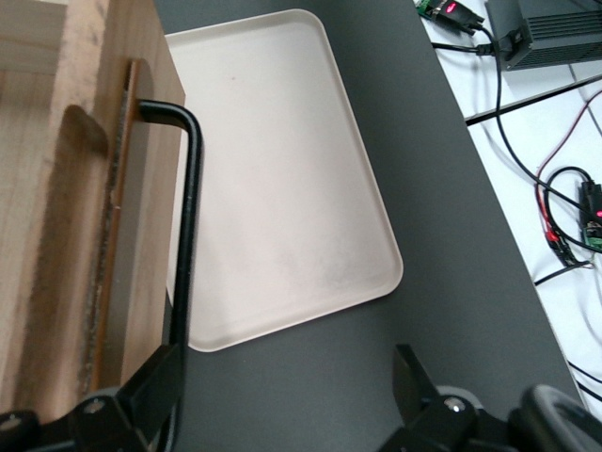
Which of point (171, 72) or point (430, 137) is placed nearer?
point (171, 72)

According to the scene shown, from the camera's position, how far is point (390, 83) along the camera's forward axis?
47.3 centimetres

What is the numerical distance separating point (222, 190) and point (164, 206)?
8.75 inches

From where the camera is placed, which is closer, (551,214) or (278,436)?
(278,436)

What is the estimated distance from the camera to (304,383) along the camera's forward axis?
411 mm

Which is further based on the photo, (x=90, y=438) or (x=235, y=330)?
(x=235, y=330)

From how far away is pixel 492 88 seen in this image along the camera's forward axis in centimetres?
49.0

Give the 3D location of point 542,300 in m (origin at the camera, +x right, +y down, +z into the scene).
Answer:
(0.301, 0.094, 0.455)

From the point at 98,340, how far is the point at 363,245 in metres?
0.342

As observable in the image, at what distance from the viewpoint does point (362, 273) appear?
1.429 ft

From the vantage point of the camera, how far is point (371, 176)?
17.66 inches

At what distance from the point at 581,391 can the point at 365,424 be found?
277 mm

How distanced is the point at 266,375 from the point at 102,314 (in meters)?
0.307

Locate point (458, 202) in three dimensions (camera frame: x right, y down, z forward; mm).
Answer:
(195, -30, 460)

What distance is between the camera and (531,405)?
0.092 metres

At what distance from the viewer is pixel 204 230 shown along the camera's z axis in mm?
422

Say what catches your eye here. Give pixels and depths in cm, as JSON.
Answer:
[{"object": "handle", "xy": [188, 235], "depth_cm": 15.9}, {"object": "drawer", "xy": [55, 235], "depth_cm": 11.9}, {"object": "tray", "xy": [283, 188], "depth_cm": 44.0}]

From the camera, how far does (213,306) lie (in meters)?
0.412
